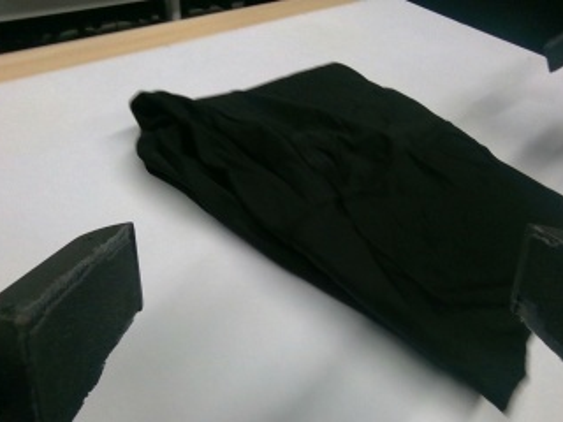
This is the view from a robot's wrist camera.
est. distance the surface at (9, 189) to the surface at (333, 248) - 20 centimeters.
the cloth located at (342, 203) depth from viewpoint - 22 centimeters.
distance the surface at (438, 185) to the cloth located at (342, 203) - 8 centimeters.
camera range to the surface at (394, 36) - 46 centimeters.
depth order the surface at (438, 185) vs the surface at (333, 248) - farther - The surface at (438, 185).
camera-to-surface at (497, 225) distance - 24 centimeters.
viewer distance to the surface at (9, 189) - 23 centimeters.
